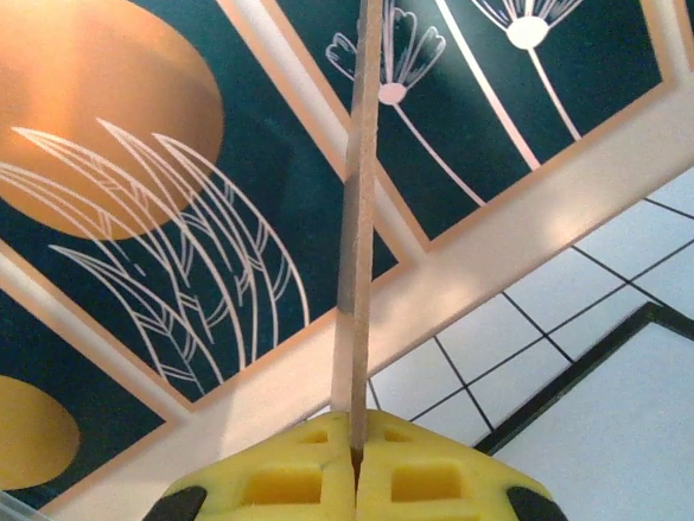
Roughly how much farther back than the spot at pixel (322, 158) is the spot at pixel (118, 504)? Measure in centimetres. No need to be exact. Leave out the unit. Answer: 13
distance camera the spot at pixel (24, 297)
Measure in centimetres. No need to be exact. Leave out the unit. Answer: 48
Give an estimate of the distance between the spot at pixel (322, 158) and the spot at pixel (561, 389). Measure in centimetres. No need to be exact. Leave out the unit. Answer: 32
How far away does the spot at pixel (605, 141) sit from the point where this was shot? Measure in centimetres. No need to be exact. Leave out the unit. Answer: 53
